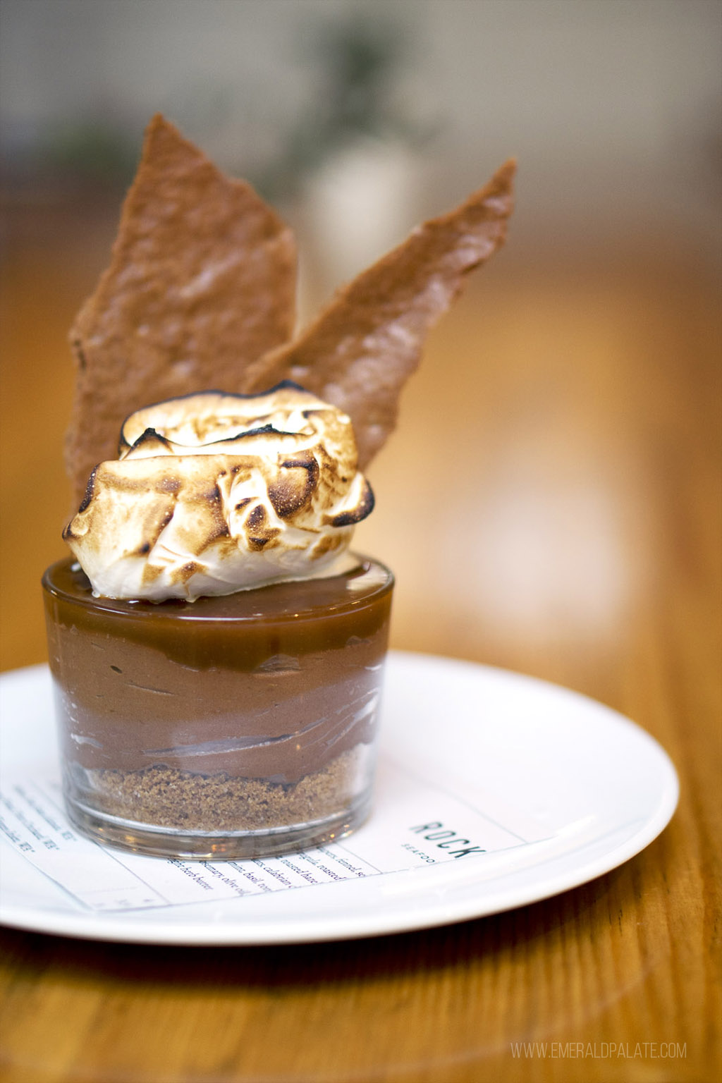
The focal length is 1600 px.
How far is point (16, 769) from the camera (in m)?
0.41
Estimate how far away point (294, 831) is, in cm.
36.3
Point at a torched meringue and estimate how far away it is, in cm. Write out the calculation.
Position in the image: (221, 497)
Edge pixels: (70, 543), (355, 454)
Apparent span = sqrt((355 - 70)^2 + (543 - 454)^2) = 299 px
Real span: about 6.6 cm
Depth = focal length * real span / apparent span = 1600 * 6.6 / 299 = 35.3 cm
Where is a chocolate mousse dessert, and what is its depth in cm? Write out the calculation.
Position in the image: (233, 517)
Edge pixels: (190, 854), (254, 193)
Apparent span = sqrt((254 - 190)^2 + (854 - 193)^2) = 664 px
Real span: about 15.1 cm
Depth = focal length * real span / apparent span = 1600 * 15.1 / 664 = 36.4 cm
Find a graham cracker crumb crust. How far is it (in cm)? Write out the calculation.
Position in the image: (228, 795)
Edge pixels: (93, 802), (364, 788)
Apparent span = sqrt((364 - 93)^2 + (802 - 788)^2) = 271 px
Real span: about 6.1 cm
Depth = focal length * real span / apparent span = 1600 * 6.1 / 271 = 36.0 cm
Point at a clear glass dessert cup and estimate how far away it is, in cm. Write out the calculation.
Position in the image: (218, 713)
Edge pixels: (58, 725), (380, 693)
Apparent span = sqrt((380 - 58)^2 + (725 - 693)^2) = 324 px
Real span: about 7.2 cm
Depth = focal length * real span / apparent span = 1600 * 7.2 / 324 = 35.6 cm
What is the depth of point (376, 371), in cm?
42.6
